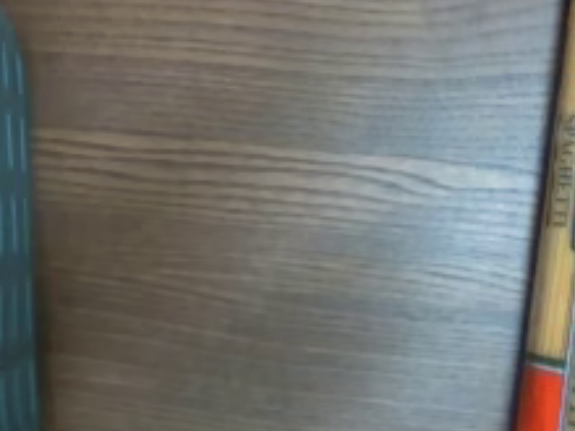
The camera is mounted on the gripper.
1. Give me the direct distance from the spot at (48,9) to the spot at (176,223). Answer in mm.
133mm
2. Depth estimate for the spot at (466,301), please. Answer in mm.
424mm
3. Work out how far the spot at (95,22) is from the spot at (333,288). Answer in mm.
186mm
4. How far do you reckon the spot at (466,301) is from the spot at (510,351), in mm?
32mm
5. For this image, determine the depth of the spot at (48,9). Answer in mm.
445mm
